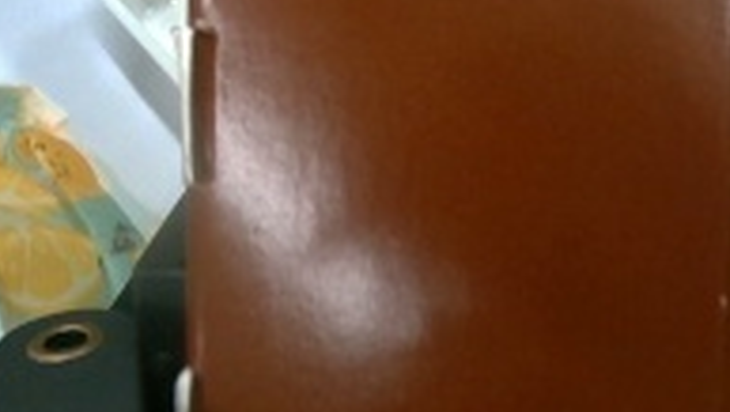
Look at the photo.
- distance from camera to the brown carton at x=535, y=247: 7cm
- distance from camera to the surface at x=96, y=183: 23cm
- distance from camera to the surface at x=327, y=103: 7cm
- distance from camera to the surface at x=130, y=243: 20cm
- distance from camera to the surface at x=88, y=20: 34cm
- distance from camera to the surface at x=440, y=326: 7cm
